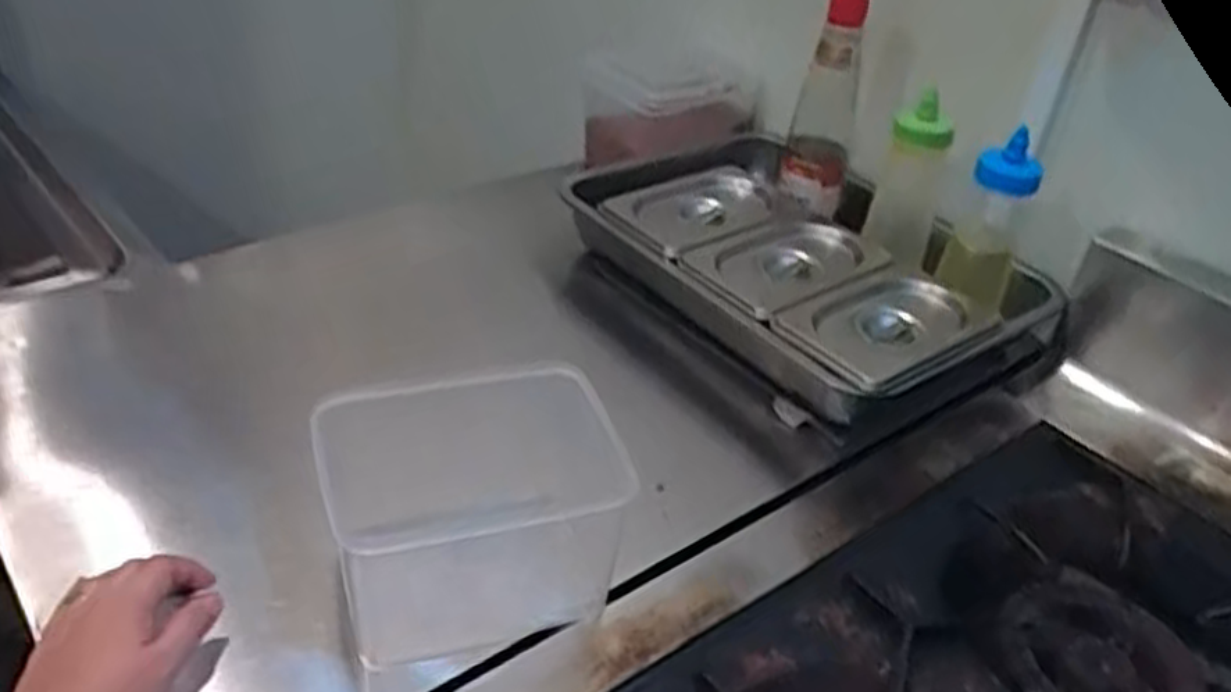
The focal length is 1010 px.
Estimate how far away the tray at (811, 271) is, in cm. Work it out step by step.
Edge pixels: (570, 176), (980, 386)
Actual size: about 40.4 cm
Apparent size = sqrt((980 - 570)^2 + (386 - 176)^2) = 461 px
Distance = focal length * actual size / apparent size = 1010 * 40.4 / 461 = 88.5 cm
